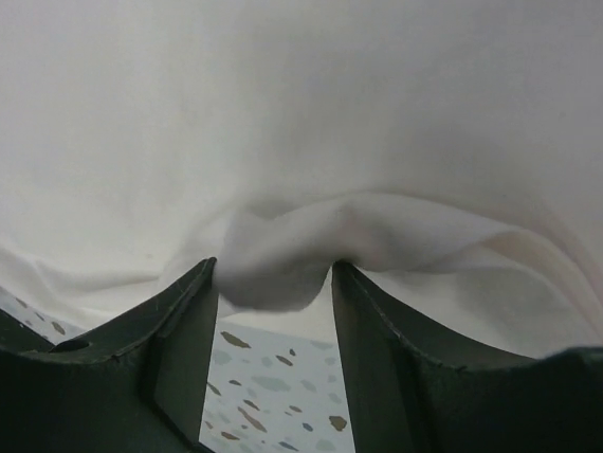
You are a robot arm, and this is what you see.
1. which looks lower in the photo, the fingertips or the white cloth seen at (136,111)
the fingertips
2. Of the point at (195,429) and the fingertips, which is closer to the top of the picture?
the fingertips
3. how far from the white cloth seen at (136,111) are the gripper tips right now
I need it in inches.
3.2 inches
